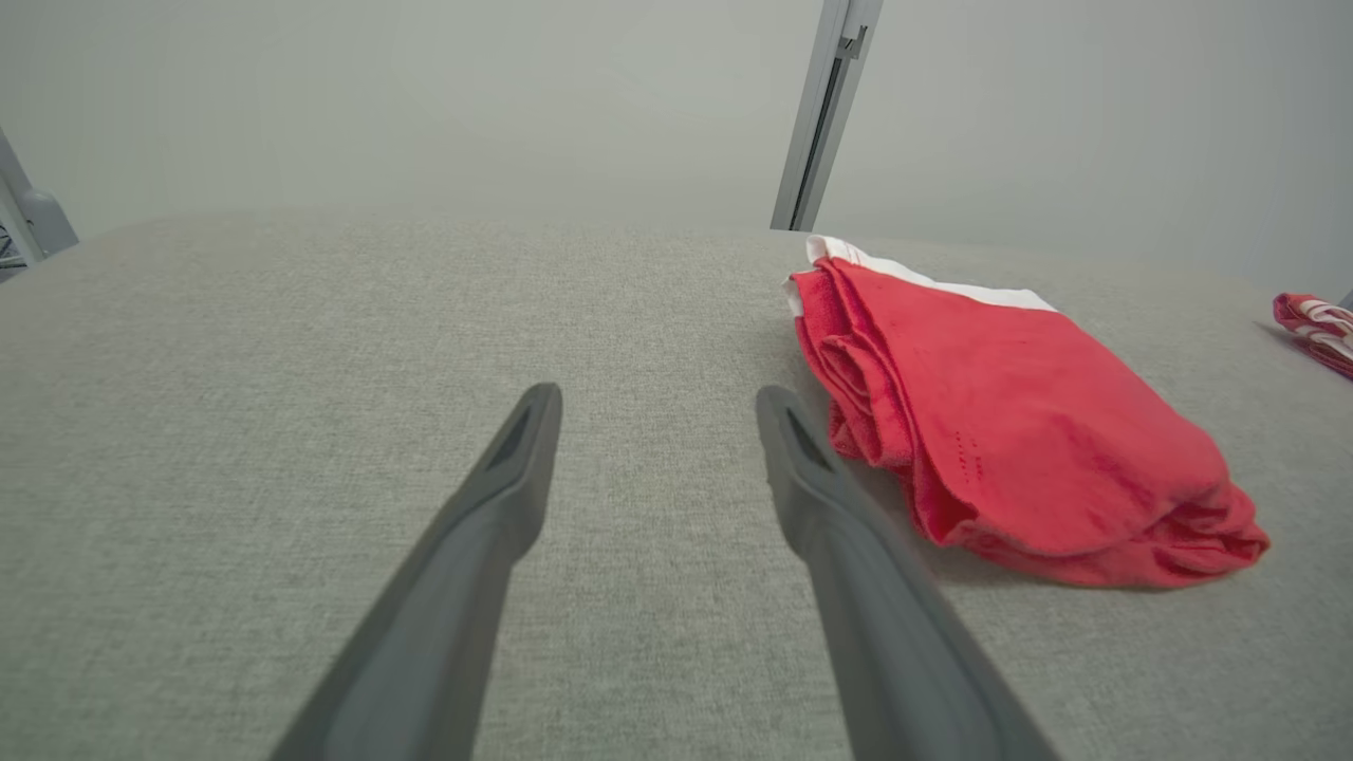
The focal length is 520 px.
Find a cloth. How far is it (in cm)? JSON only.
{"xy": [1063, 477], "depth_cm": 16.7}
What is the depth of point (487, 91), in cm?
60.3
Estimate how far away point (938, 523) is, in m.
0.159
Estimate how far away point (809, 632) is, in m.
0.154
